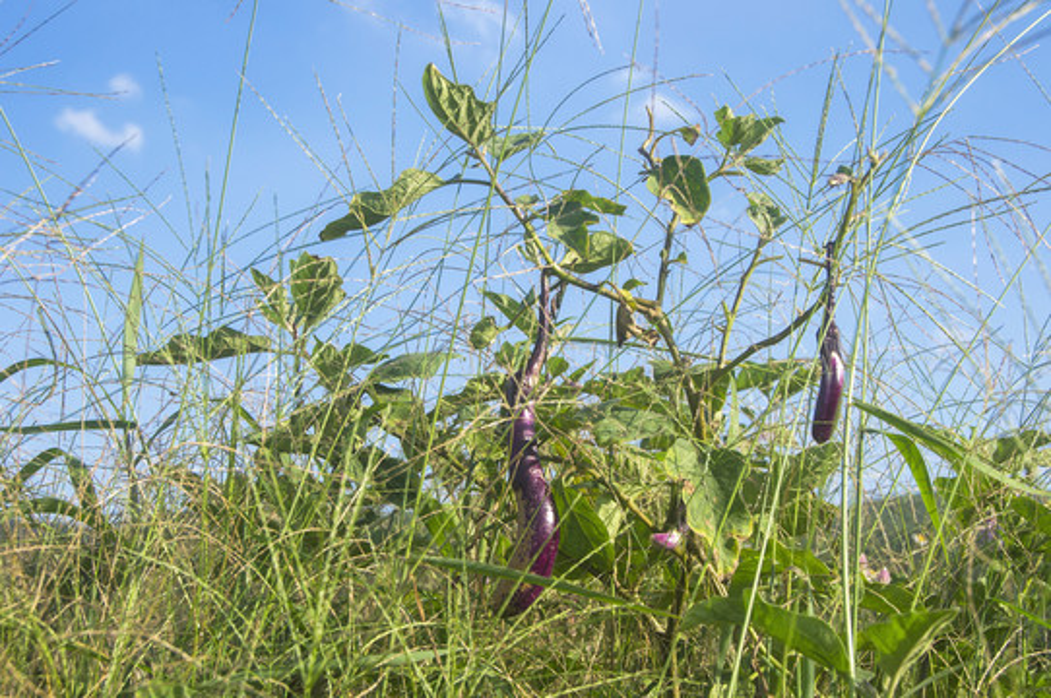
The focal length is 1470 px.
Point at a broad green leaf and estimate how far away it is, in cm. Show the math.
Position in the image: (774, 627)
Opposite edges: (691, 607), (846, 650)
Apparent span = sqrt((846 - 691)**2 + (650 - 607)**2) = 161 px
True span ~ 13.1 cm
Distance from the camera = focal length * true span / apparent span = 1470 * 13.1 / 161 = 119.6 cm
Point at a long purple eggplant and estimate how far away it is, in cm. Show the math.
Position in the image: (528, 479)
Opposite edges: (520, 611), (543, 274)
Apparent span = sqrt((543 - 520)**2 + (611 - 274)**2) = 338 px
True span ~ 33.0 cm
Distance from the camera = focal length * true span / apparent span = 1470 * 33.0 / 338 = 143.5 cm
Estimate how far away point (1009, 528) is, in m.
1.71
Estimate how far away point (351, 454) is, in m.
1.57
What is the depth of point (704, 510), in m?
1.36
